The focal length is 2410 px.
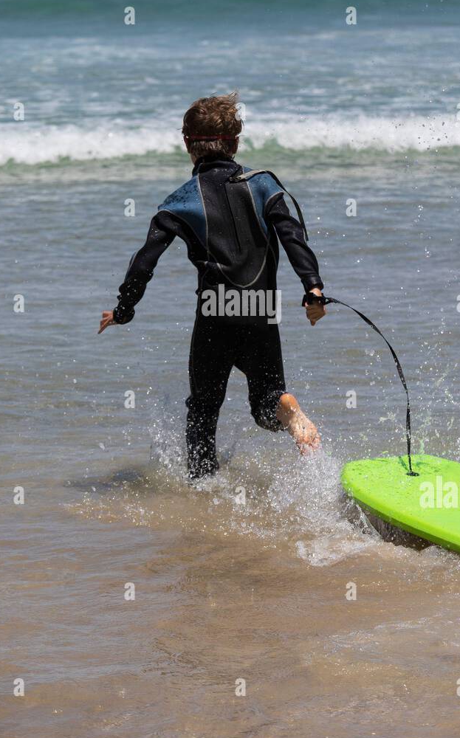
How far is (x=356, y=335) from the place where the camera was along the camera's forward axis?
1375 centimetres

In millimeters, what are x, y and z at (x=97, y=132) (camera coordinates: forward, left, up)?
(26695, 1468, 2627)

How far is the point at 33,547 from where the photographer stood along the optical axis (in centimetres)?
890

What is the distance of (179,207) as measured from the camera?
9.37 m

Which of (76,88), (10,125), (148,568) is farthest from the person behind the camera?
(76,88)

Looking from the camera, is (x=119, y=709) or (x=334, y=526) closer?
(x=119, y=709)

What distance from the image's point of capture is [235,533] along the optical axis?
30.1ft

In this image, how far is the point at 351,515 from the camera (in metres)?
9.30

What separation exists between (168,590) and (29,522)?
131 centimetres

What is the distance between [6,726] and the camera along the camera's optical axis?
6.45m

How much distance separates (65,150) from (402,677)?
750 inches

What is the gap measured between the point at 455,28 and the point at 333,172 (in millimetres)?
22152

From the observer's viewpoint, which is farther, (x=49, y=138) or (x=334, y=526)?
(x=49, y=138)

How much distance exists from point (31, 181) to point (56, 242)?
16.9 ft

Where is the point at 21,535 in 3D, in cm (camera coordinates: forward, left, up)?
(913, 79, -63)

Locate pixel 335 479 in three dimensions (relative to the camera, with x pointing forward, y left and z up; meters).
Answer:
(9.75, -0.43, -0.45)

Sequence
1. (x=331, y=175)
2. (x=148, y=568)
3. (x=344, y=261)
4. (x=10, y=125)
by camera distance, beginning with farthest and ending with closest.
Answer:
1. (x=10, y=125)
2. (x=331, y=175)
3. (x=344, y=261)
4. (x=148, y=568)

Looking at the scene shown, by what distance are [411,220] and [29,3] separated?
37.2 meters

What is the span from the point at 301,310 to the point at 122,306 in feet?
18.0

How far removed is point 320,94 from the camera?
103ft

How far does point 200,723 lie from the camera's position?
253 inches

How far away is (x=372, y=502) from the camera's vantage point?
895 cm

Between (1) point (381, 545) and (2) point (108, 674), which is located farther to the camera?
(1) point (381, 545)
